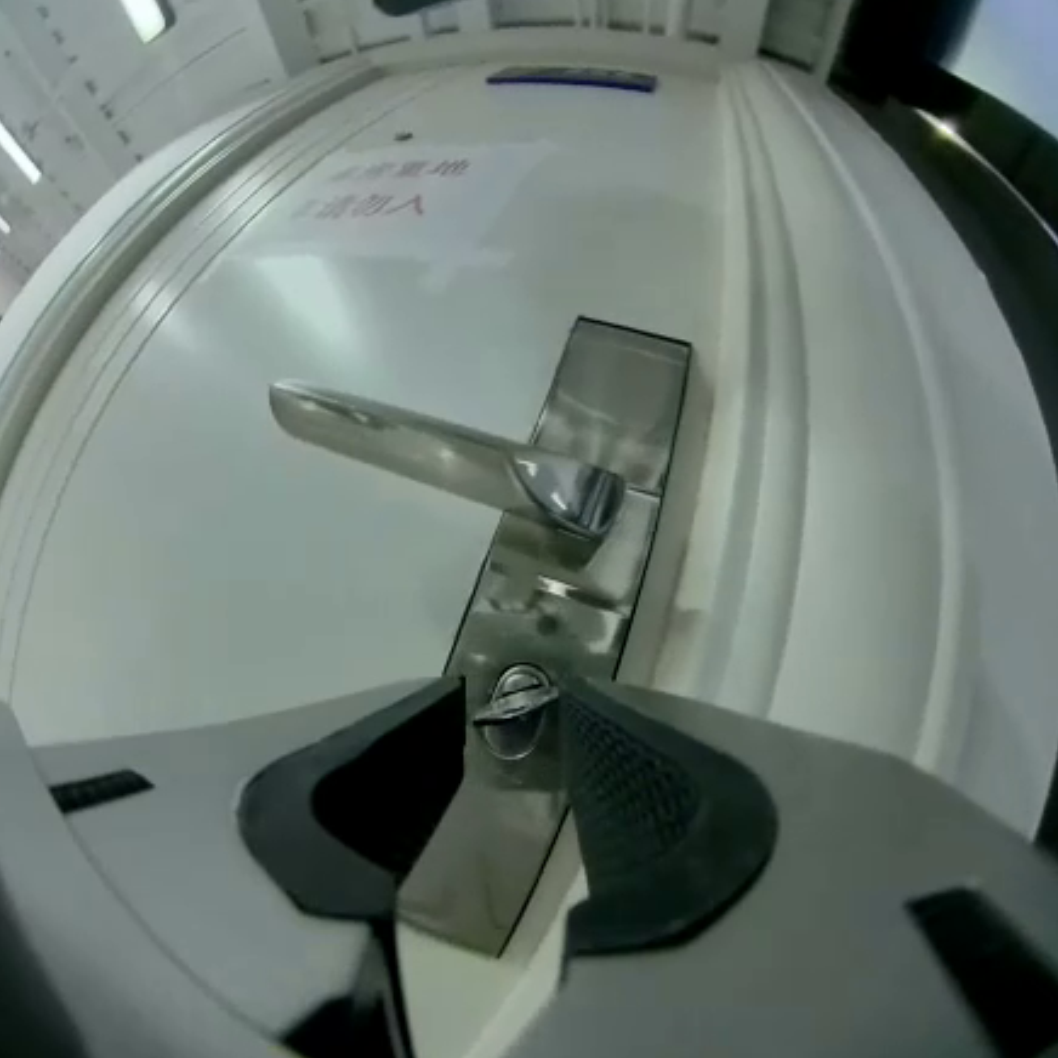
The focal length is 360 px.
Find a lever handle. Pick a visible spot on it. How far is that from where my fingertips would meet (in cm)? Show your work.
Where the fingertips would meet: pixel (483, 672), depth ≈ 10.7 cm
Lever handle: pixel (573, 496), depth ≈ 10.1 cm
Forward = object depth − fingertip depth = 10.1 − 10.7 = -0.6 cm
Right of the fingertips ≈ 2.6 cm
Down from the fingertips ≈ -5.4 cm
Total distance = √(forward² + right² + down²) = √((-0.6)² + 2.6² + (-5.4)²) = 6.0 cm
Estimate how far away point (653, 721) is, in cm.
7.3
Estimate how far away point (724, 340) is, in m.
0.18
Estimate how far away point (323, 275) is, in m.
0.25
